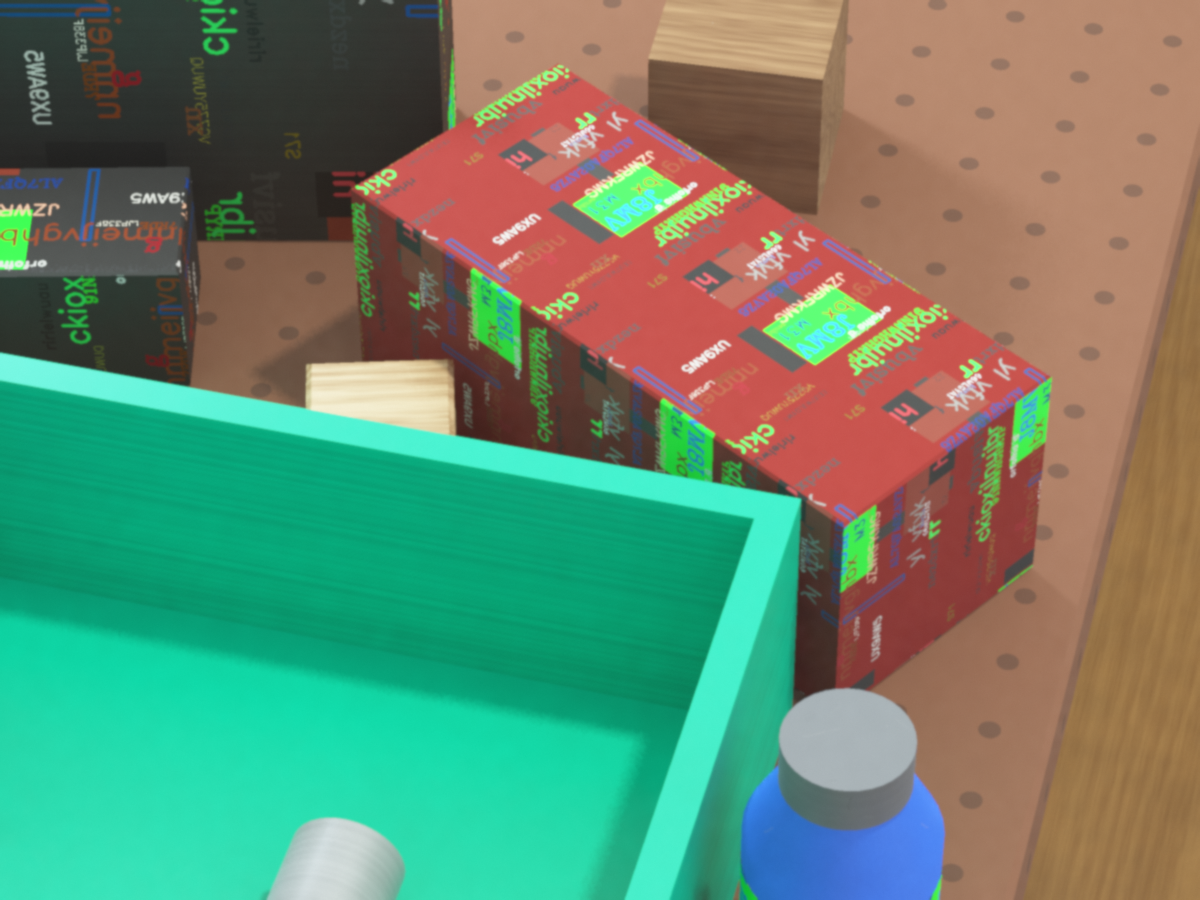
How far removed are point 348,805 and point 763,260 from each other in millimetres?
178

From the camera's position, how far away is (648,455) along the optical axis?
99.4 centimetres

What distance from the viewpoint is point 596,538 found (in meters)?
0.956

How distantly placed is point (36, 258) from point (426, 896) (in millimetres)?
223

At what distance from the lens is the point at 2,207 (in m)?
1.072

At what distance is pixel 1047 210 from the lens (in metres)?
1.134

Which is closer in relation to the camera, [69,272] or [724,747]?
[724,747]

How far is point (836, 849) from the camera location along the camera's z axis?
33.72 inches

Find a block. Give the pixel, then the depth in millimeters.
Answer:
(754, 89), 1106 millimeters

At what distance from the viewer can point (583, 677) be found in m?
0.992

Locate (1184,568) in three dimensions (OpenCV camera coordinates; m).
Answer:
(0.279, 0.057, 1.875)

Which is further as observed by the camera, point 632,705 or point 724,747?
point 632,705

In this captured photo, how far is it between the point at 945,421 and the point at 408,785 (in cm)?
16.0

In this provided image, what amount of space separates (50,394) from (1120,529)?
1002 millimetres

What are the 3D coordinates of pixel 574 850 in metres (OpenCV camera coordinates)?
(-0.006, 0.097, 0.957)

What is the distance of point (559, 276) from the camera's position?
3.313ft

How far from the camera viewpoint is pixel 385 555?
980 millimetres

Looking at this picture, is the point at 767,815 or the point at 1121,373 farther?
the point at 1121,373
